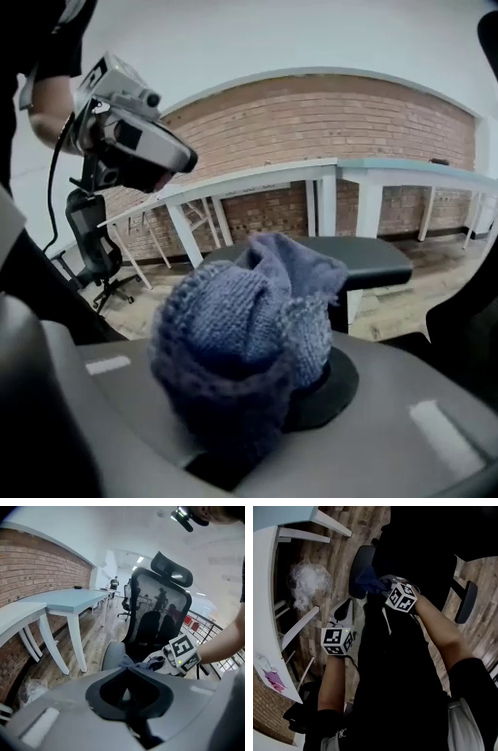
The real-world distance between the point at column 366, row 324 and the point at column 242, row 232 is approximately 115.3 centimeters.
The direct distance between the point at column 315, row 194 and the point at column 171, row 288 works out to 146.0 centimeters.
From the lens, the point at column 366, row 324 is about 57.5 centimeters away.
The point at column 395, row 270 and the point at column 207, row 139 are 135.3 centimeters apart.
Given the point at column 395, row 270 and the point at column 171, row 288, the farther one from the lens is the point at column 171, row 288.
The point at column 197, row 133 sits 99.3 centimeters from the camera.
The distance from the camera to the point at column 315, row 194 comes out to 98.8 centimeters.
